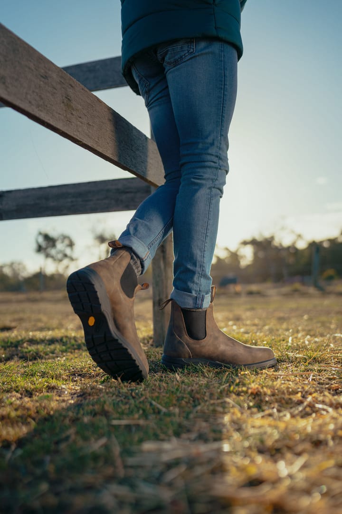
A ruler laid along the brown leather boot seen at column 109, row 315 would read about 0.27 meters.
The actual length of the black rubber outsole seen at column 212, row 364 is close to 0.30 meters.
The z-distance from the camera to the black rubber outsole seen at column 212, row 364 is 1.28 meters.
